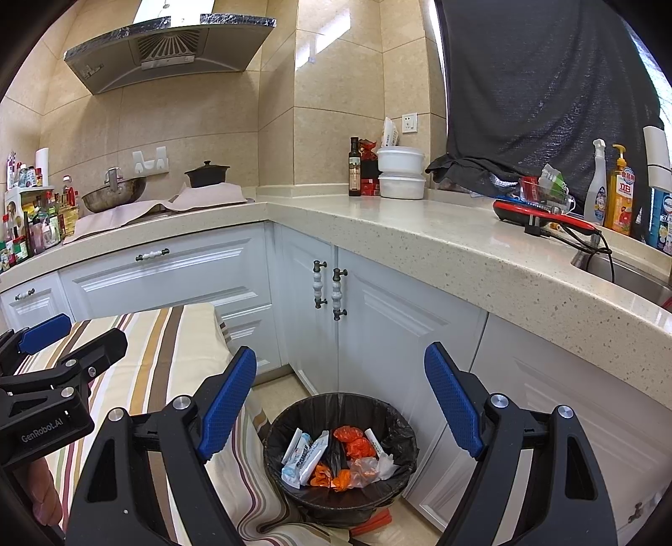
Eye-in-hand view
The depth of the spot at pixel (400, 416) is 44.3 centimetres.
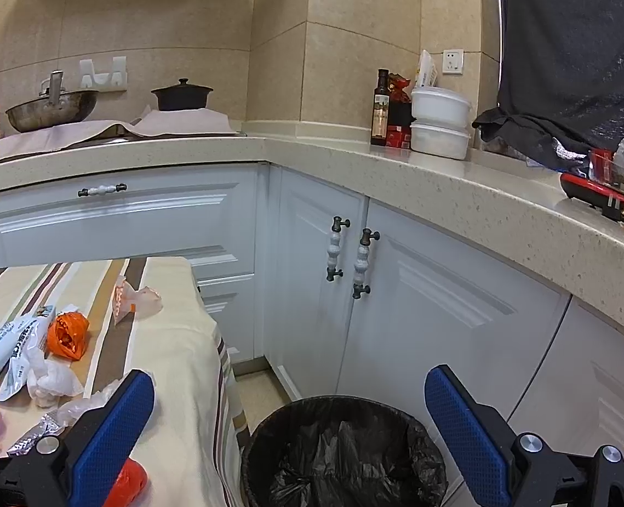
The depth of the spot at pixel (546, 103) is 71.0 centimetres.
